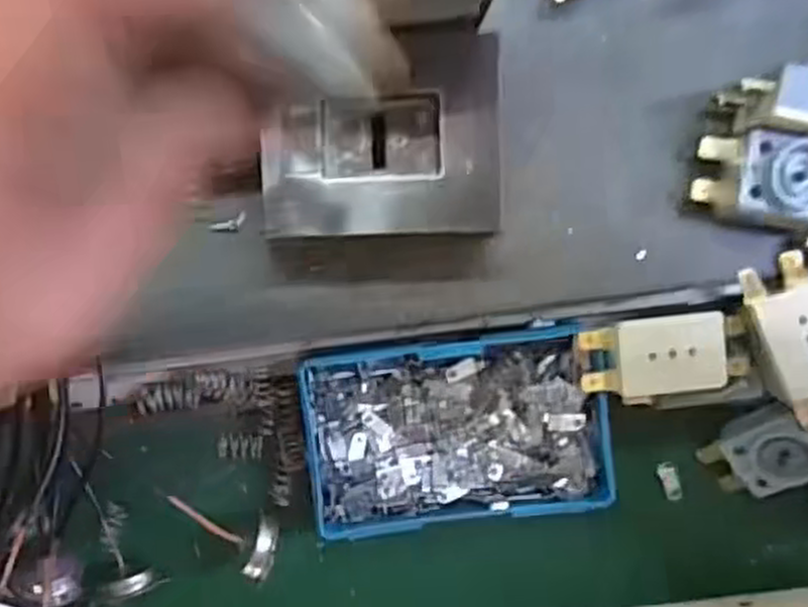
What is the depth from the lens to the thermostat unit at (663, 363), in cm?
29.2
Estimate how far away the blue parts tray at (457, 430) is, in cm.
31.7
